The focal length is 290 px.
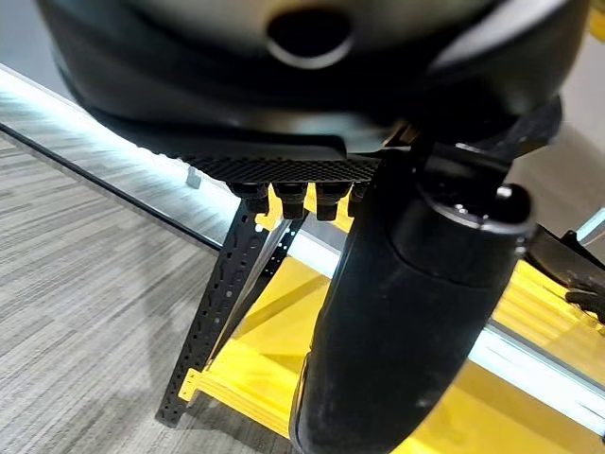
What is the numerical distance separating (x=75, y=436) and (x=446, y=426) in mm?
651

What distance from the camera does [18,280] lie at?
0.608 meters

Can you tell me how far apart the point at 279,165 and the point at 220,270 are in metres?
0.386

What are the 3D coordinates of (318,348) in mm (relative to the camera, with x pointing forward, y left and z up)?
(81, -1, -30)

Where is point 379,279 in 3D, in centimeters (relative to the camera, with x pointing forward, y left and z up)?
(6.2, -1.4, -0.8)

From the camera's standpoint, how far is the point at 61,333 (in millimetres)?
568

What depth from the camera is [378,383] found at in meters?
0.072

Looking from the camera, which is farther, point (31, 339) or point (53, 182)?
point (53, 182)

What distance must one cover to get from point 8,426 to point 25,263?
37.5cm

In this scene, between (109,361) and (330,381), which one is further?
(109,361)

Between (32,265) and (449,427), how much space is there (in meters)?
0.963

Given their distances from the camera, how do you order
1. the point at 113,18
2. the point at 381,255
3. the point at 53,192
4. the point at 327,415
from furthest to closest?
1. the point at 53,192
2. the point at 327,415
3. the point at 381,255
4. the point at 113,18

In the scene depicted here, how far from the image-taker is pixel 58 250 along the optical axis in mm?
722

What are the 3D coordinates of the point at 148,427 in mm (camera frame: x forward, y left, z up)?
(518, 302, -337)

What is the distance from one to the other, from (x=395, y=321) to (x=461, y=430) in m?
0.665

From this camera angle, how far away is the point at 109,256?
779 millimetres

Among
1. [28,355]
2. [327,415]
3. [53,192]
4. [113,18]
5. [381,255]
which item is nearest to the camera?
[113,18]

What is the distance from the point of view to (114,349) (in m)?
0.594

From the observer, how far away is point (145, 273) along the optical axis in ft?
2.588

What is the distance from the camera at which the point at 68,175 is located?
98.5 centimetres

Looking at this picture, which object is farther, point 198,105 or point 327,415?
point 327,415

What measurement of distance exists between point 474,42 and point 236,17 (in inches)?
1.27

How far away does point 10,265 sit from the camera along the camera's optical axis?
625 mm
